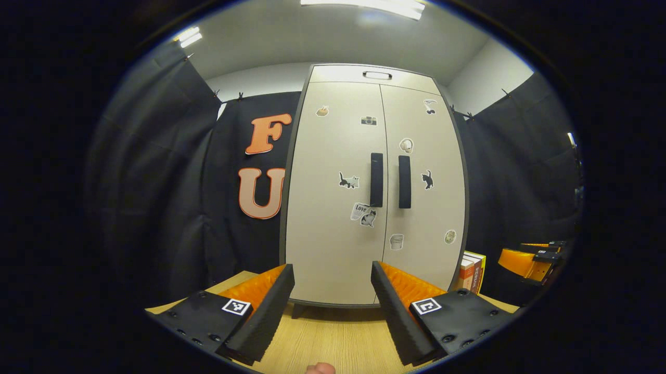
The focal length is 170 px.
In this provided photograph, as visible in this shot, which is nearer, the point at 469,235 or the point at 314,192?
the point at 314,192

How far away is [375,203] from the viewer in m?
0.367

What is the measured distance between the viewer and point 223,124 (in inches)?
37.07

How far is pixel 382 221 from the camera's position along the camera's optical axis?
0.399 metres

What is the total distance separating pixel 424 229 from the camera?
0.387m

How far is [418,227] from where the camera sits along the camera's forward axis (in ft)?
1.278

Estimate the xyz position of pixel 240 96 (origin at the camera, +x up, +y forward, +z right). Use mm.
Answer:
(900, 1052, -776)

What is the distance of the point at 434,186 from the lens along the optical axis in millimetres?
396

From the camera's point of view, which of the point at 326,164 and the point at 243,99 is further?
the point at 243,99

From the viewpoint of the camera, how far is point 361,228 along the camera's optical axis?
1.317 ft

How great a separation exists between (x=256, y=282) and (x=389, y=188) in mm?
377

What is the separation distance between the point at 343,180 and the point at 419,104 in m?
0.402

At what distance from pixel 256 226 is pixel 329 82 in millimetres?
927

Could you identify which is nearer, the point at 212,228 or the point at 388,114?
the point at 388,114

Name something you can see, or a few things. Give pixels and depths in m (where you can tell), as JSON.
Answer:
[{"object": "wooden table", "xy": [333, 337]}, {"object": "shoe cabinet", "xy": [374, 197], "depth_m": 0.369}]

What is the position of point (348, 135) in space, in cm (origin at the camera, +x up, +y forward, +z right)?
(17.0, 43.8, 4.8)

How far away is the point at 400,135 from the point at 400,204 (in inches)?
8.98

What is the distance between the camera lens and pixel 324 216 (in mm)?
412
